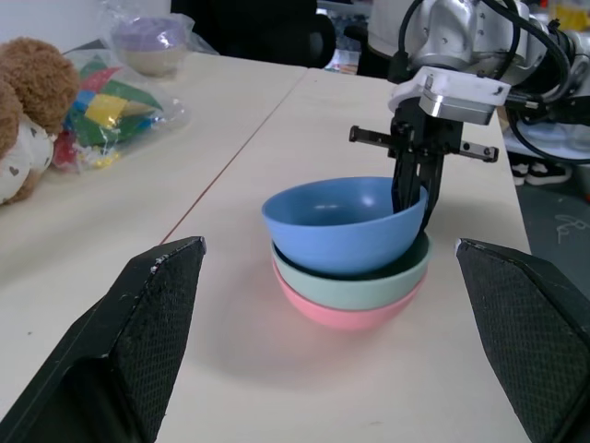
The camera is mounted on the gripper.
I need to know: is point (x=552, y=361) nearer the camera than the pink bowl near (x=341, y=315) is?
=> Yes.
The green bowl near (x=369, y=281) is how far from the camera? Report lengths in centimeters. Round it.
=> About 24 cm from the camera.
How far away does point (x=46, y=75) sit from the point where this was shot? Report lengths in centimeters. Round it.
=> About 36 cm.
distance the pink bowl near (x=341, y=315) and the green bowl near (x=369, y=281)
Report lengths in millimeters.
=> Close to 34 mm.
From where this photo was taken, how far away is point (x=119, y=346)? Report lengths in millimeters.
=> Looks like 59 mm.
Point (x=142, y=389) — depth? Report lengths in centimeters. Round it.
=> 6 cm from the camera.
